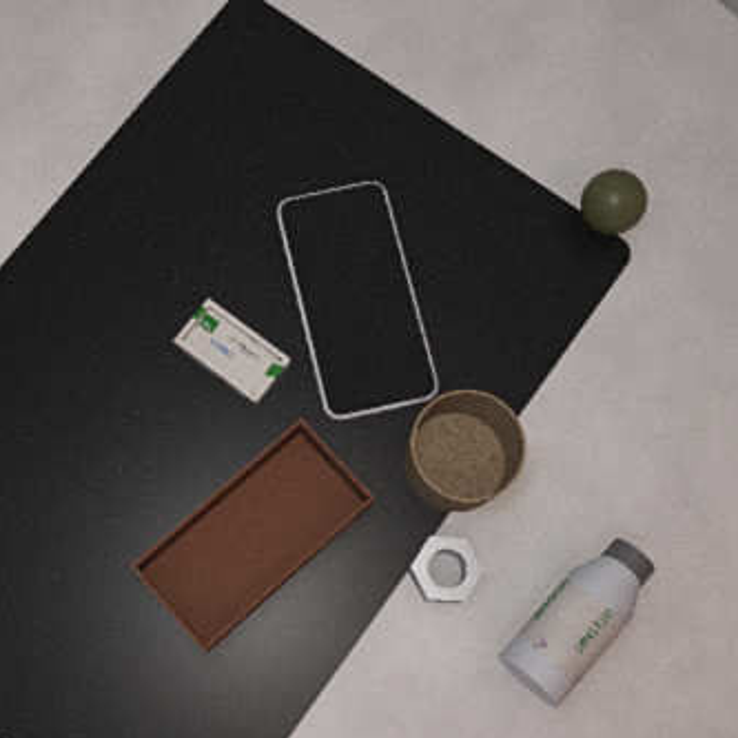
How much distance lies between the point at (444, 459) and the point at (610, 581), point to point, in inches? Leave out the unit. 5.0
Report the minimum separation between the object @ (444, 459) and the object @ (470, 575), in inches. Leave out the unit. 0.7
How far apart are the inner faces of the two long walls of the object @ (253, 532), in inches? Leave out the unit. 2.5
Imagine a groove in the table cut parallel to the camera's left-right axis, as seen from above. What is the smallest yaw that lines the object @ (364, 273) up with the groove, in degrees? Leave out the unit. 76
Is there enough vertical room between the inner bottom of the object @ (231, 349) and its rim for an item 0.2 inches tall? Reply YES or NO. YES.
